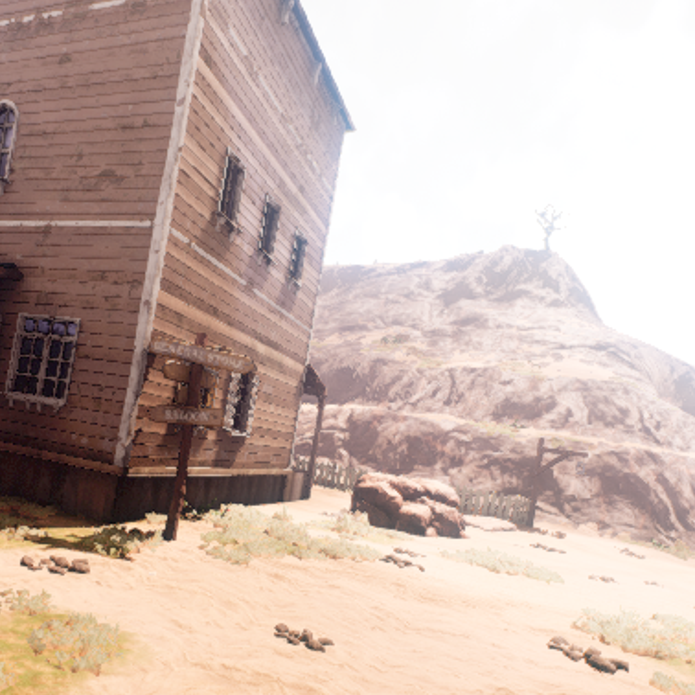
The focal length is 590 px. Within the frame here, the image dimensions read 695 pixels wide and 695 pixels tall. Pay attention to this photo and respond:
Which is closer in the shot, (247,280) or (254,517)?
(254,517)

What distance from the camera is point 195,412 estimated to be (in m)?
8.71

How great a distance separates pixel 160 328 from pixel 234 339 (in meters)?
2.81

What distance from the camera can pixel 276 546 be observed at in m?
9.09

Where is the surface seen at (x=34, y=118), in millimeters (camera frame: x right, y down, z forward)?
(-5870, -4243, 10695)

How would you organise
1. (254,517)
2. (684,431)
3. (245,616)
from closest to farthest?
(245,616), (254,517), (684,431)

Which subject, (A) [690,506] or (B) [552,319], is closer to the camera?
(A) [690,506]

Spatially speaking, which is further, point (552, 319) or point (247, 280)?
point (552, 319)

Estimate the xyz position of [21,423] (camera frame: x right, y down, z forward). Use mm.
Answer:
(-5750, 1333, 9504)

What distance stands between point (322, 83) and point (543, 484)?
1632 centimetres

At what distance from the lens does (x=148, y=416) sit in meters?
9.45

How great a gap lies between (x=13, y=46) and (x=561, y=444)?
74.3ft

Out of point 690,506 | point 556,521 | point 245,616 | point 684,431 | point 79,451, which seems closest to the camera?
point 245,616

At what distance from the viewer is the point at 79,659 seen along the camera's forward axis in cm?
411

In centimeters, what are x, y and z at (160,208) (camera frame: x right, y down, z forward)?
(-309, -224, 955)

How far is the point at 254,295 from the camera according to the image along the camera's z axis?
13170 millimetres

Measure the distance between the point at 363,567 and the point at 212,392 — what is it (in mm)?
4636

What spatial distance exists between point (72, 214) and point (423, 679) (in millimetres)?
9093

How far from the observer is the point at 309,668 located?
16.3 feet

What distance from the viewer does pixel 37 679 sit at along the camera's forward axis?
3.64m

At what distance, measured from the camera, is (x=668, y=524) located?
23.3 meters

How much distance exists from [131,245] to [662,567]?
16.3 metres

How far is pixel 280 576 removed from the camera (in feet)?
24.8
